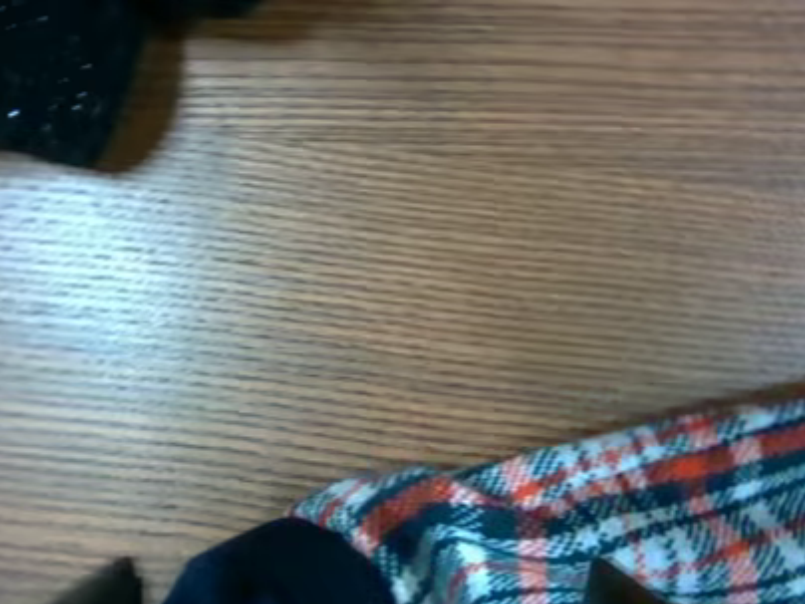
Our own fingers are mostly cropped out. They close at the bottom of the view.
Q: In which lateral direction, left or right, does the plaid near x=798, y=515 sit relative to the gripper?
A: right
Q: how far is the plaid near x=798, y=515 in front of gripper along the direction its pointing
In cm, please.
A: 3.7 cm
